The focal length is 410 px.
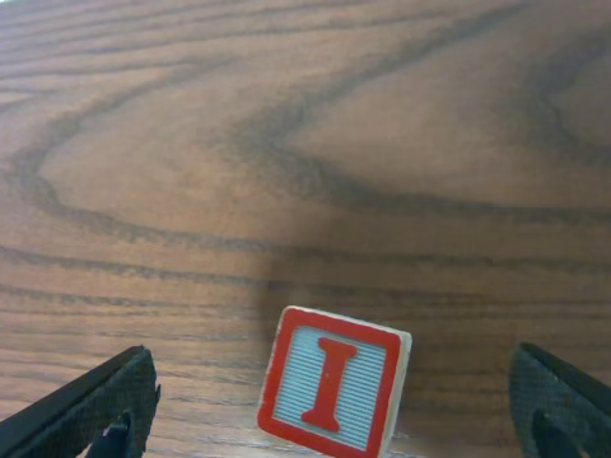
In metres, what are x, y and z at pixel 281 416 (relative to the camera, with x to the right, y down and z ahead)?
(-0.005, 0.045, 0.099)

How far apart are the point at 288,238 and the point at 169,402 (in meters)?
0.068

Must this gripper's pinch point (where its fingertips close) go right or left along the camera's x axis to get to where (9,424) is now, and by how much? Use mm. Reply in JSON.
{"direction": "left", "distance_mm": 51}

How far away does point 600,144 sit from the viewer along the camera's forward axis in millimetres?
118

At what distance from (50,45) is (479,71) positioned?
20.3cm

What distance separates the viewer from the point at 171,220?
0.159 metres

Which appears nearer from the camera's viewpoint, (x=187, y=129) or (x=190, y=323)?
(x=190, y=323)

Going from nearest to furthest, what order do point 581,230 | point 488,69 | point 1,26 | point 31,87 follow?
1. point 581,230
2. point 488,69
3. point 31,87
4. point 1,26

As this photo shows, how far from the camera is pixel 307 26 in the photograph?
6.42 inches

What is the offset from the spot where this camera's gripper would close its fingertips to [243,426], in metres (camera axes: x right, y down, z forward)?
(-0.024, 0.027, 0.035)

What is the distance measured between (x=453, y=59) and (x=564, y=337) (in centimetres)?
9.6

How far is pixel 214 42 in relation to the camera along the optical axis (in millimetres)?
176

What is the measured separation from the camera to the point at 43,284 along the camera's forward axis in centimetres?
17.0

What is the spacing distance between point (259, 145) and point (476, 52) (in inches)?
3.28

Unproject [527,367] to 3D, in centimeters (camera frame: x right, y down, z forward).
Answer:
(4.5, 2.8, 8.2)

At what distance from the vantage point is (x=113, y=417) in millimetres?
84

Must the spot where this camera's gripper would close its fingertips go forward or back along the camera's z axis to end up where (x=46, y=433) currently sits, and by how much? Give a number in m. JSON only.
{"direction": "back", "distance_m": 0.028}

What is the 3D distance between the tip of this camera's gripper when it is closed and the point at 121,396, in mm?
43

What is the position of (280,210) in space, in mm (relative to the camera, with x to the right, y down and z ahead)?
(-8, -6, 146)

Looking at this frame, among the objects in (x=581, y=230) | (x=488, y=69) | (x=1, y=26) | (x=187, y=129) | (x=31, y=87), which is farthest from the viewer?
(x=1, y=26)

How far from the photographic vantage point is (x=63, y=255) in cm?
17.1

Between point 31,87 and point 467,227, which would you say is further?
point 31,87

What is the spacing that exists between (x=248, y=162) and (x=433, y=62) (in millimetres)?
75

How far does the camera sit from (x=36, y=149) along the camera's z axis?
192 millimetres

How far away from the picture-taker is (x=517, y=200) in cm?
12.2

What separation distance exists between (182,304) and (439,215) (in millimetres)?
93
